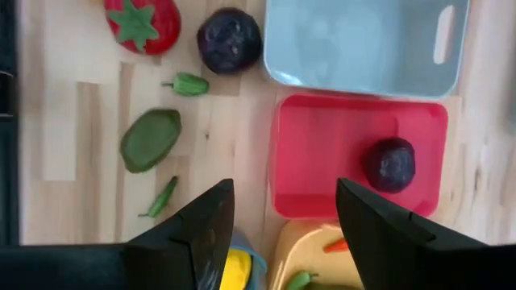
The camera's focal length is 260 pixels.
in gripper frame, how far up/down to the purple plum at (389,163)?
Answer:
Go 6.3 cm down.
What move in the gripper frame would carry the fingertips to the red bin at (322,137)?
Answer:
It's 6.5 cm right, 4.8 cm down and 21.5 cm forward.
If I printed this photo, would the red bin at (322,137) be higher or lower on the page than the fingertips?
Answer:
The red bin at (322,137) is higher in the photo.
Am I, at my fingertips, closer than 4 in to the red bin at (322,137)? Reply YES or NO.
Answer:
NO
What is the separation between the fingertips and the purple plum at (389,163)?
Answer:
I'd put it at 22.1 cm.
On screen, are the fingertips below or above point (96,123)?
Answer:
The fingertips appear below point (96,123) in the photo.
